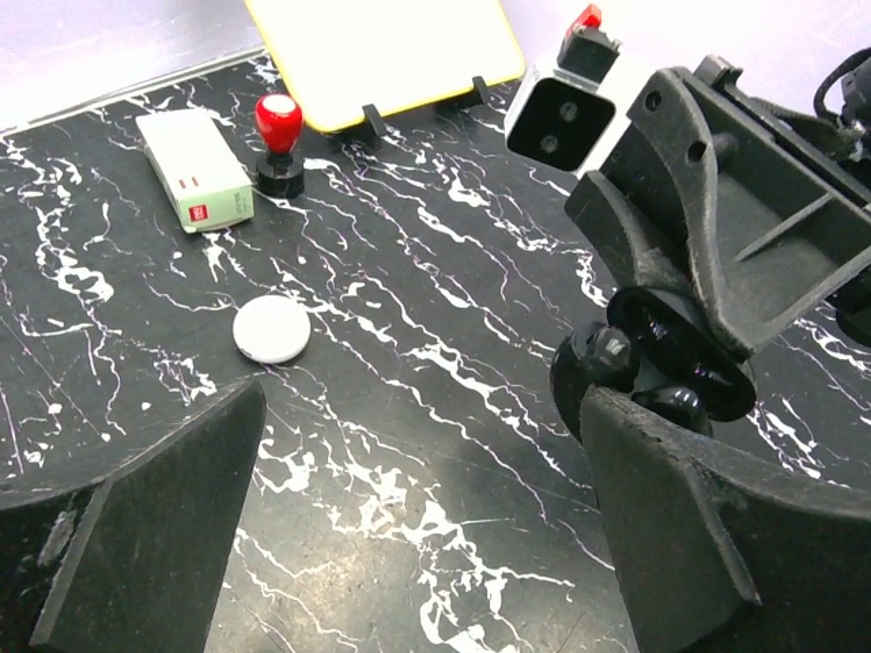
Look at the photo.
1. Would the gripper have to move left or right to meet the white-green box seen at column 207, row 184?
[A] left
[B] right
A
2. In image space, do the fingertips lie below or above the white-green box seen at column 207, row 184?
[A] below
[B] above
A
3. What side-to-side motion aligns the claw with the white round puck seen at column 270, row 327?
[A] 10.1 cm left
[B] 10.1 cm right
A
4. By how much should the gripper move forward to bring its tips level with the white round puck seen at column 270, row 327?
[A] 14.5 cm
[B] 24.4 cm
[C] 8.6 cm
A
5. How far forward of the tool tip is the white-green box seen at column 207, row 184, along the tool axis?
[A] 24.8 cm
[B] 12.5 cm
A
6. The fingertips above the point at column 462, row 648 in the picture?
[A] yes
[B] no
A
